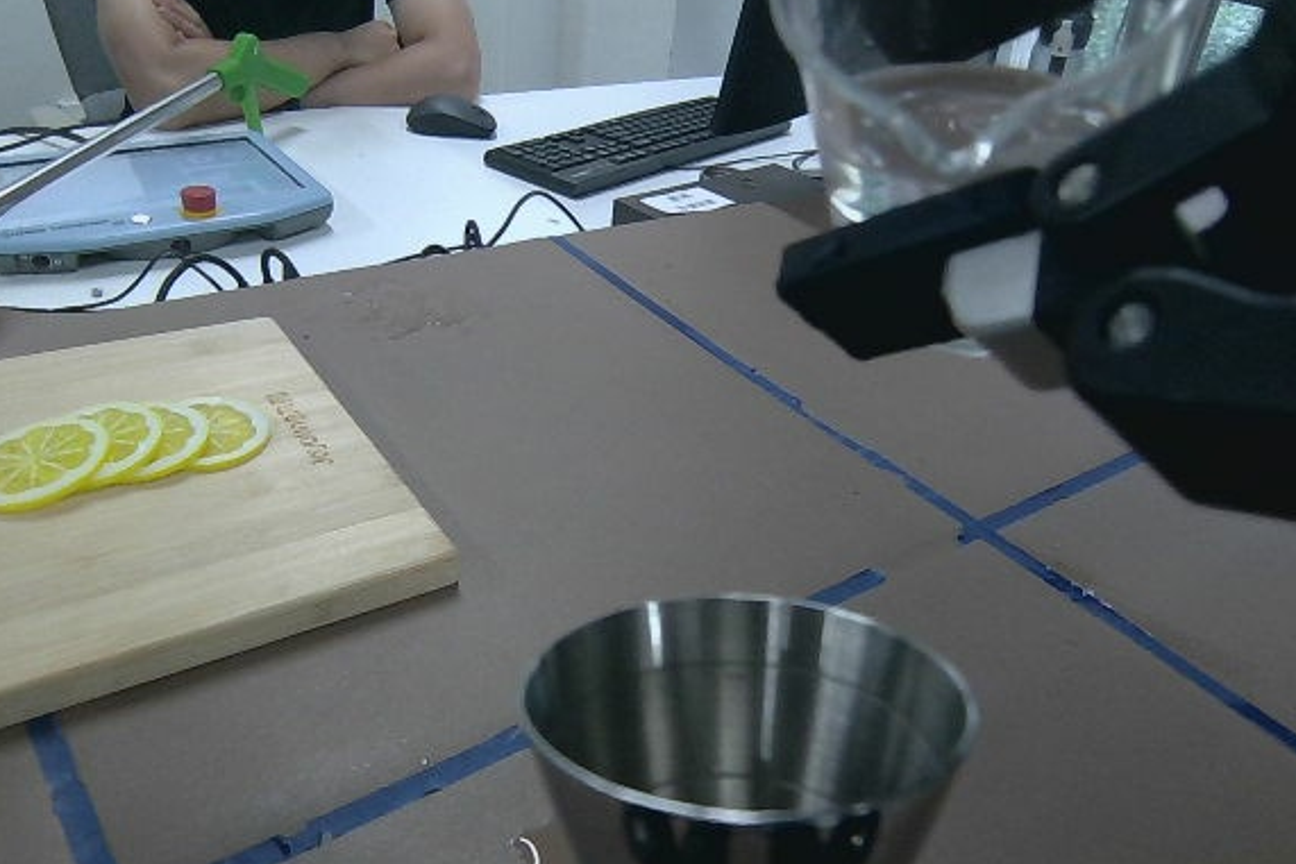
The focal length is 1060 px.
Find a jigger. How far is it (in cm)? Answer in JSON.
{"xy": [750, 754], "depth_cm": 15.9}
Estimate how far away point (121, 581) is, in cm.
39.8
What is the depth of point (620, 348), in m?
0.64
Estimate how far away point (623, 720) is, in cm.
15.4
